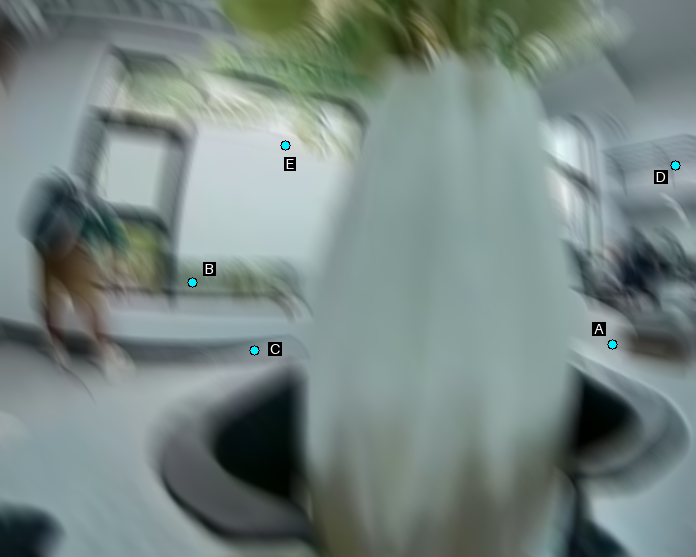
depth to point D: 3.2 metres
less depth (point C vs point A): Point A
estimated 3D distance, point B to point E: 1.6 metres
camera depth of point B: 2.5 metres
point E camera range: 2.7 metres
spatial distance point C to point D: 9.7 metres
